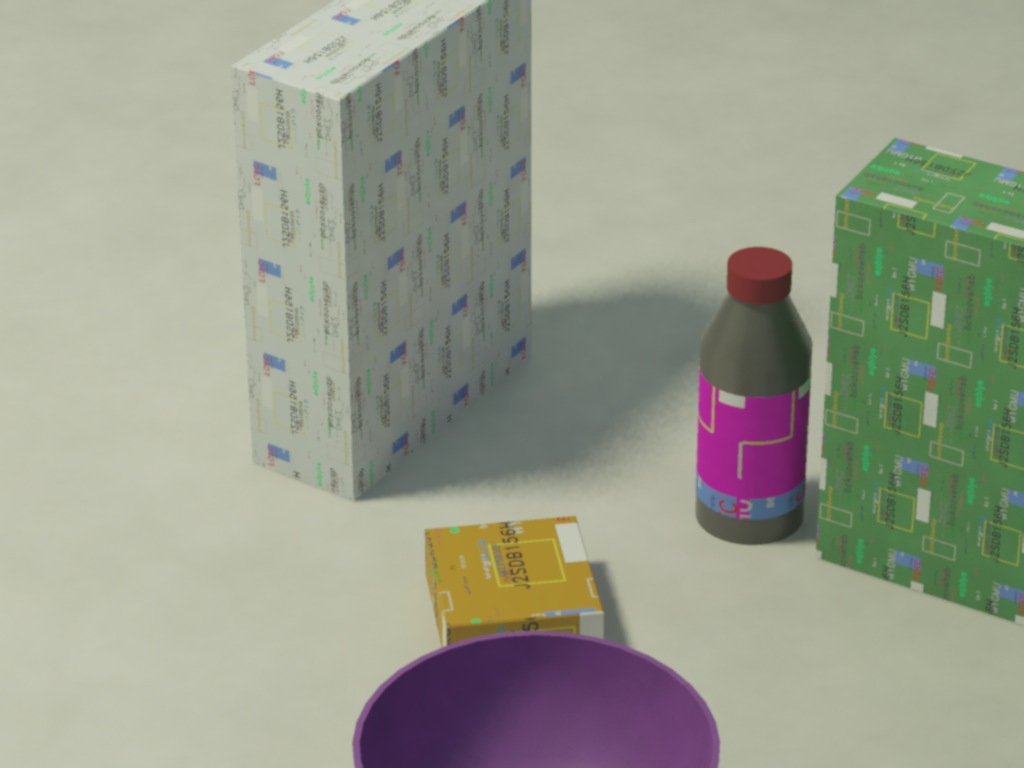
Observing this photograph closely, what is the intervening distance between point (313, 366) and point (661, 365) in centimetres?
21.6

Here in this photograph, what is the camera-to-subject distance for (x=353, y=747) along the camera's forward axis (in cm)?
137.2

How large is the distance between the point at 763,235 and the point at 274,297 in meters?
0.35

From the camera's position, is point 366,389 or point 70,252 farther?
point 70,252

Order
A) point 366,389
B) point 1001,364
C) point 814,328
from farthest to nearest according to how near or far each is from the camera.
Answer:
1. point 814,328
2. point 366,389
3. point 1001,364

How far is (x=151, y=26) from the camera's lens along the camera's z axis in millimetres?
2060

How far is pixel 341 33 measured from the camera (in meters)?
1.57

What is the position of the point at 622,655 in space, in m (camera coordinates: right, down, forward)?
(0.047, 0.115, 1.428)

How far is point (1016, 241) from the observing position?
1449 millimetres

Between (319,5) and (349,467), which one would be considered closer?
(349,467)

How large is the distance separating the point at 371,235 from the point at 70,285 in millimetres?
288

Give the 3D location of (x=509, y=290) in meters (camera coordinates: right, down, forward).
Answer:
(-0.001, -0.047, 1.700)

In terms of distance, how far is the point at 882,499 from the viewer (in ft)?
5.10

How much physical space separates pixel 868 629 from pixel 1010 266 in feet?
0.63

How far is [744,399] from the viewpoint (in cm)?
155.7

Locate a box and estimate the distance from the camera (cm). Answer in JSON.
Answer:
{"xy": [382, 228], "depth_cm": 157.8}

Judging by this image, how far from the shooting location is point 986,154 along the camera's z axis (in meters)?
1.92

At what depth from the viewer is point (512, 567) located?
1540mm
